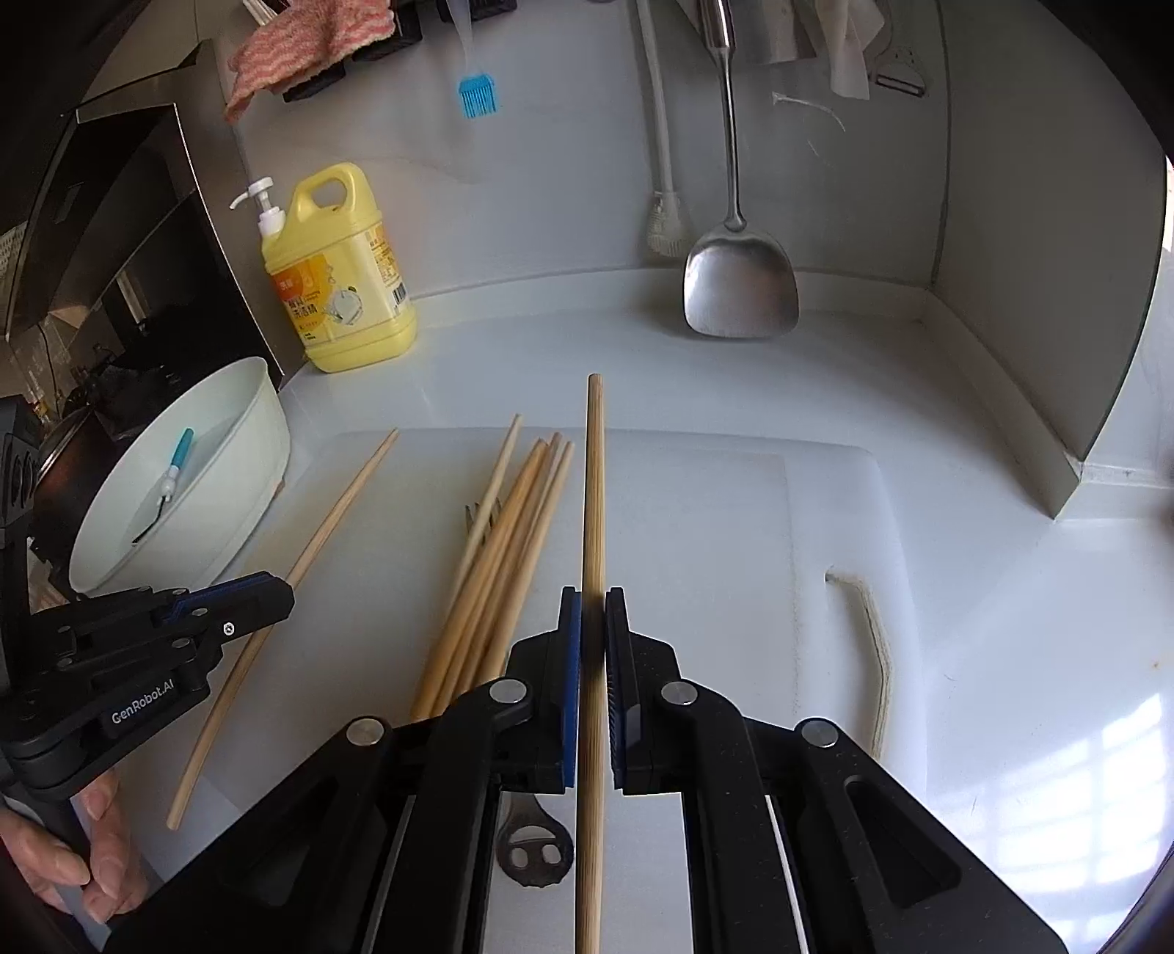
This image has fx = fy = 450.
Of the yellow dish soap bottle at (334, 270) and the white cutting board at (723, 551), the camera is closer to the white cutting board.
